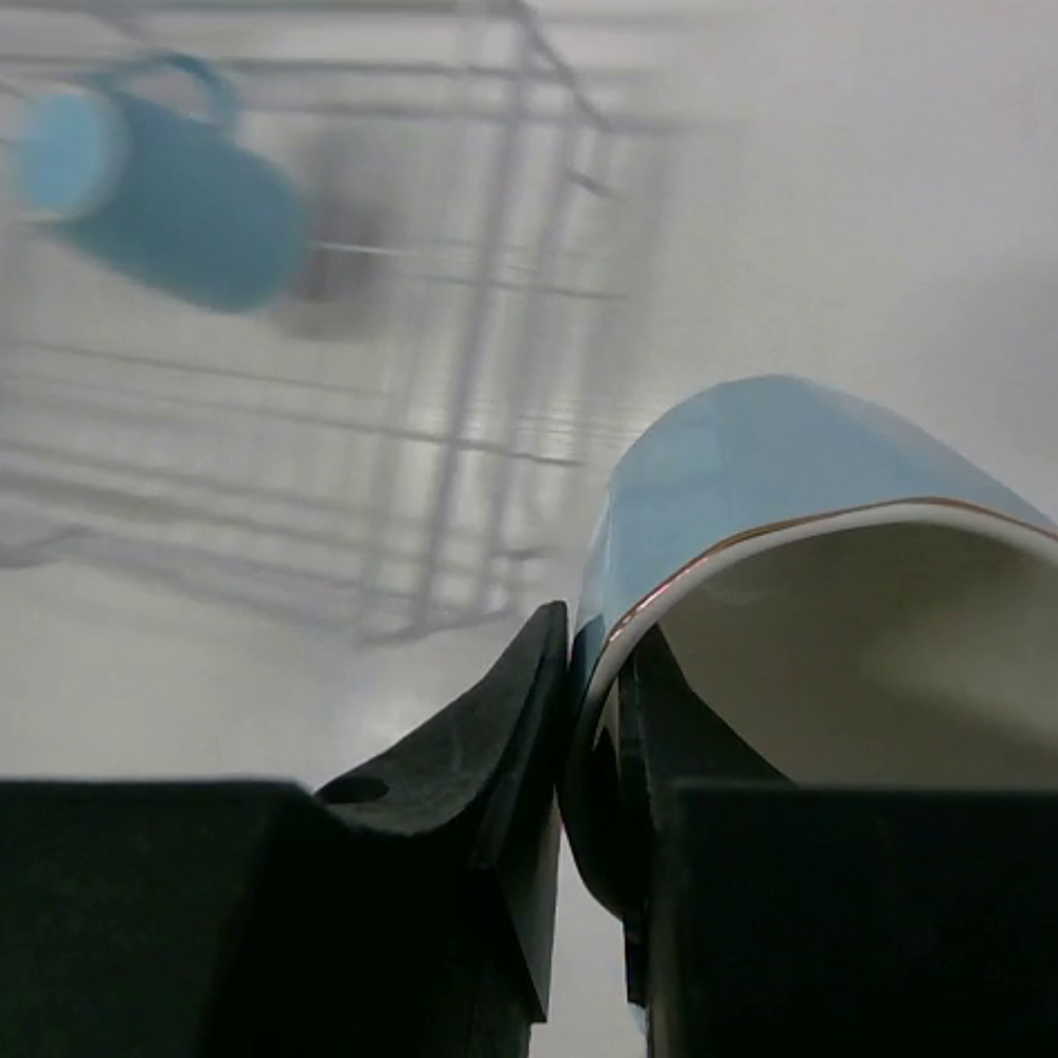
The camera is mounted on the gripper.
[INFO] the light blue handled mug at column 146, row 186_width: 3.3 inches
